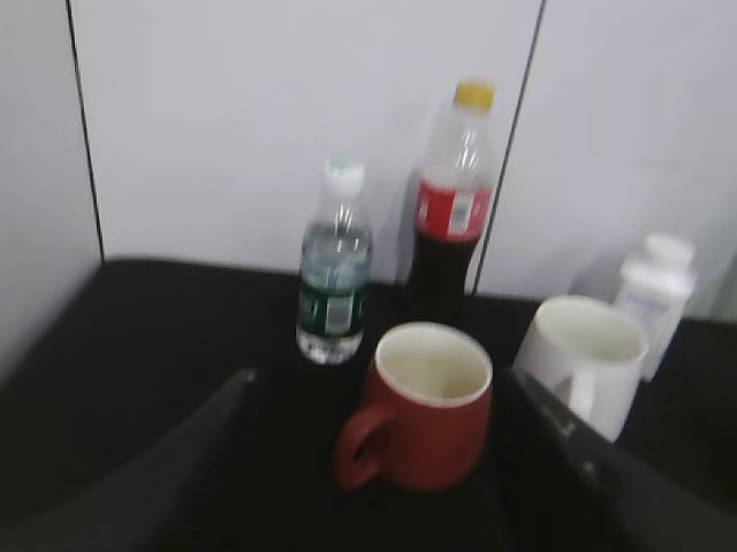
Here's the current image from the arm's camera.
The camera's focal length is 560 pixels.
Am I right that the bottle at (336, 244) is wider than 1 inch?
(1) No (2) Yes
2
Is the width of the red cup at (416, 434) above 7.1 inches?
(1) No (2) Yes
1
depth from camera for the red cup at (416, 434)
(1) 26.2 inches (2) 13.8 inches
2
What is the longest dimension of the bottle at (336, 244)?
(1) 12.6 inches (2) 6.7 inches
2
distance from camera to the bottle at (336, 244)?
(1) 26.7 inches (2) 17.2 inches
2
